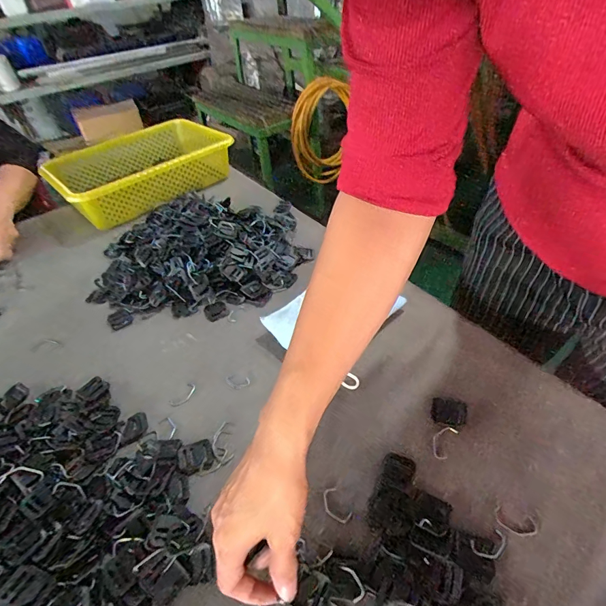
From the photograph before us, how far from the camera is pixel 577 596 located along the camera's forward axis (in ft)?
0.963

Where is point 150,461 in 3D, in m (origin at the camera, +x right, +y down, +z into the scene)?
(-0.151, 0.157, 0.386)

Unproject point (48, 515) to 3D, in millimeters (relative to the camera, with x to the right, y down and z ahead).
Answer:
(-227, 190, 347)

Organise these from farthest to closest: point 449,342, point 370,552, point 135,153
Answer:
point 135,153 > point 449,342 > point 370,552

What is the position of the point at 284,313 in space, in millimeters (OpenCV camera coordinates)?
(-23, 14, 500)

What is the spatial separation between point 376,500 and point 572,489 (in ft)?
0.576

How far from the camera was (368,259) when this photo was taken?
302mm

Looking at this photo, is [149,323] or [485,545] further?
[149,323]

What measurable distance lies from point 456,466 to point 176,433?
0.289 meters

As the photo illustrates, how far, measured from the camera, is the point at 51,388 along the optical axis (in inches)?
18.77

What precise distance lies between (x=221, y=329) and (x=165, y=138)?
685 millimetres

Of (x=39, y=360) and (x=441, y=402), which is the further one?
(x=39, y=360)

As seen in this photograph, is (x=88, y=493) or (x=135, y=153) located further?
(x=135, y=153)

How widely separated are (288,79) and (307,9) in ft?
1.049

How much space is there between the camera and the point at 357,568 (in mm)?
313

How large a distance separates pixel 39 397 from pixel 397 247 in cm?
45.4

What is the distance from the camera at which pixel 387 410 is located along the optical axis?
0.417 metres

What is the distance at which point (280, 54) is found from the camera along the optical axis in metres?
2.383

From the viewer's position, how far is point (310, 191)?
1.744 m

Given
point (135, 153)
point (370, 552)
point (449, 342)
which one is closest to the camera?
point (370, 552)

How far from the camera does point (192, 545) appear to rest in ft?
1.077

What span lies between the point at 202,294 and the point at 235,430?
223mm

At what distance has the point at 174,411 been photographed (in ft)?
1.457
